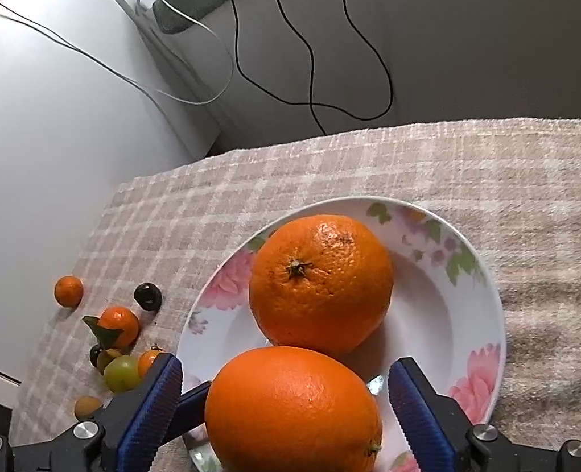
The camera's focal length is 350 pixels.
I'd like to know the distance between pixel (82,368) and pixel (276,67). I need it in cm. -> 52.3
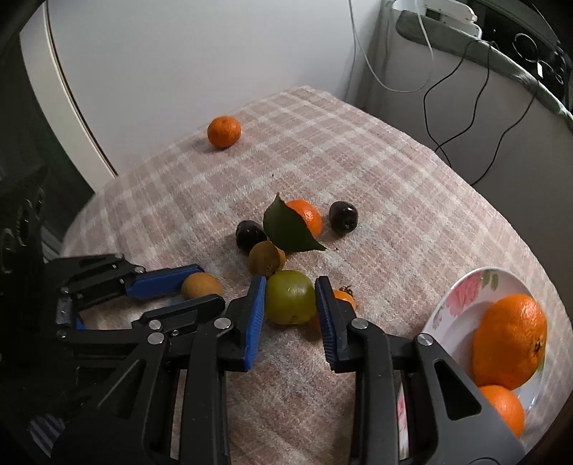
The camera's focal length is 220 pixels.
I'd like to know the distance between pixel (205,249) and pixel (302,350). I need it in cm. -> 10.6
